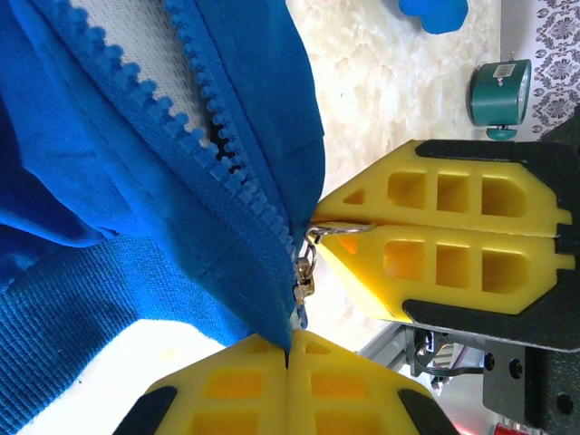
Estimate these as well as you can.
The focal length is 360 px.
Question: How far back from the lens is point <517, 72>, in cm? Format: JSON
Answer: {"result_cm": 43.3}

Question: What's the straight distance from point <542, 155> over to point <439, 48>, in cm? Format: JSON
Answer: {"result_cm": 36.2}

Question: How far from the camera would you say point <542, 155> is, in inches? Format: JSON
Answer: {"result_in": 3.7}

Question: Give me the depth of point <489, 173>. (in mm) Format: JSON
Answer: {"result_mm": 96}

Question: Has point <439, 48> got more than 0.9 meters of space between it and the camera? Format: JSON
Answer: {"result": false}

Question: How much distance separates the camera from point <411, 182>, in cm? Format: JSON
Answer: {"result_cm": 10.6}

